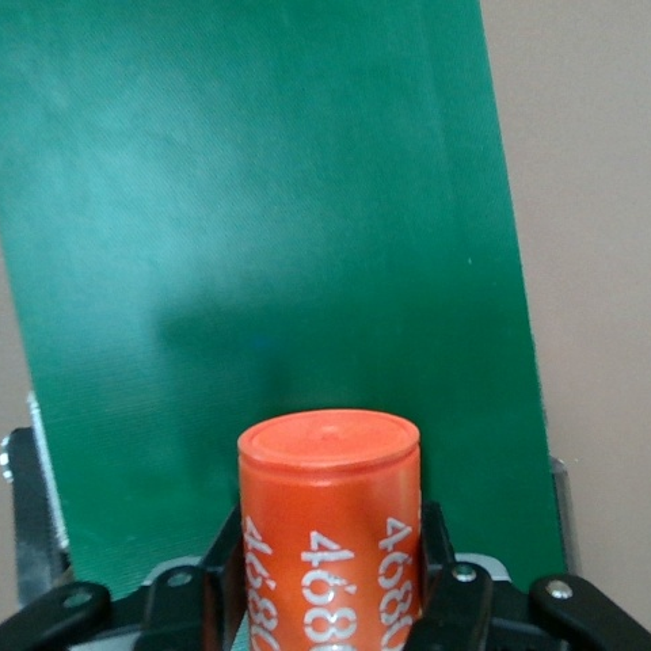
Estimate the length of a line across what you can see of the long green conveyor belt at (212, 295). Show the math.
Real size ≈ 14.9 cm
Edges: (20, 325), (517, 249)
Size in the image = √((517 - 20)² + (325 - 249)²) = 503 px
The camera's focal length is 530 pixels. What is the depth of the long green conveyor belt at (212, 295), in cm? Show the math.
Distance from the camera = focal length × real size / size in the image = 530 × 14.9 / 503 = 15.7 cm
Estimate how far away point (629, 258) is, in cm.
25.4
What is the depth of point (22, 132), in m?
0.145
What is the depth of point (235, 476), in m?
0.157
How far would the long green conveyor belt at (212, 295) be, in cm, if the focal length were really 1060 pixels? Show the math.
Distance from the camera = focal length × real size / size in the image = 1060 × 14.9 / 503 = 31.4 cm
